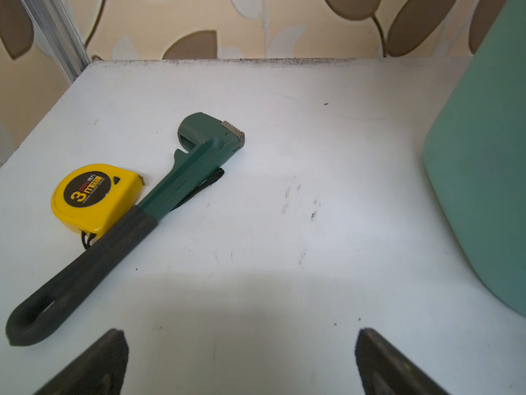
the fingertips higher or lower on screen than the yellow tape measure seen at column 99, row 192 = lower
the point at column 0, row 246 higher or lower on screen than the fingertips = higher
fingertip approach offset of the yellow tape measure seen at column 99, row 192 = 0.109 m
